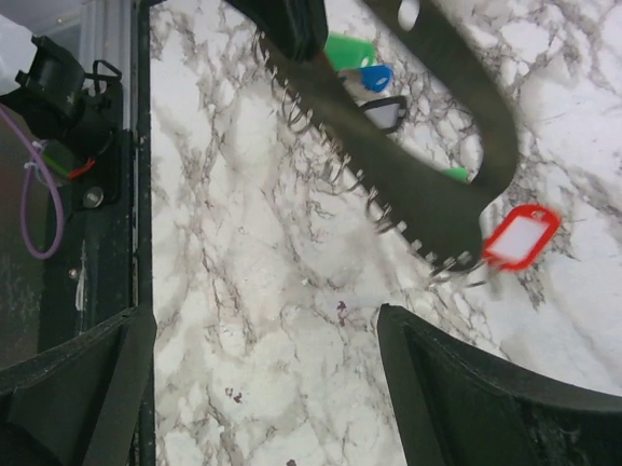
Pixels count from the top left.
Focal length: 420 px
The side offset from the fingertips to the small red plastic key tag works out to 0.124 meters to the right.
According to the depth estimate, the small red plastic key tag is 0.200 meters from the camera.
